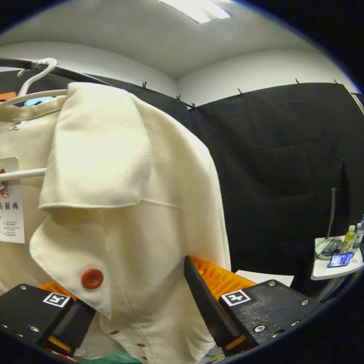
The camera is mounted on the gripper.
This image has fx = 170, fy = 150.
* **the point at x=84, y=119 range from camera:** 104 mm.
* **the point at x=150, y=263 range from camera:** 121 mm.
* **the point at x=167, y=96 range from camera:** 1228 mm.
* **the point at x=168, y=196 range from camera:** 143 mm.
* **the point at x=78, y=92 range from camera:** 111 mm.
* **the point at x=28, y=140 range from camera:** 105 mm.
